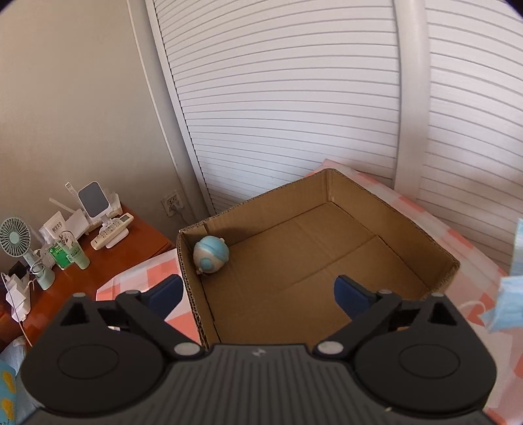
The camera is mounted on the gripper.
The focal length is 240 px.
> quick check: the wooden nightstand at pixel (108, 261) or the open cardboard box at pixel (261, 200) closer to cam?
It looks like the open cardboard box is nearer.
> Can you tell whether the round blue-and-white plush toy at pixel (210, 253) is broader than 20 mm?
yes
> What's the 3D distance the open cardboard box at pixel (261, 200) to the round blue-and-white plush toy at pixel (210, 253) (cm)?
Around 10.7 cm, point to point.
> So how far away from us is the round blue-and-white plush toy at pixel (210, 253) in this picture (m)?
About 0.300 m from the camera.
